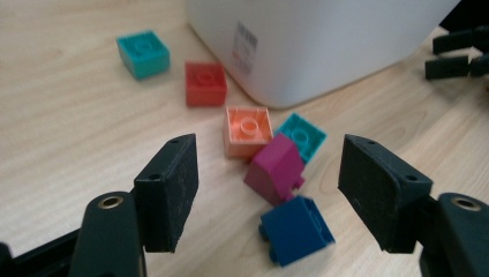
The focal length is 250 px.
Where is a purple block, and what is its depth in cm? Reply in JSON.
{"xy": [272, 177], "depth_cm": 15.3}
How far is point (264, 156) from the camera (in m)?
0.157
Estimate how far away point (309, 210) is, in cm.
15.8
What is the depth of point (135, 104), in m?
0.198
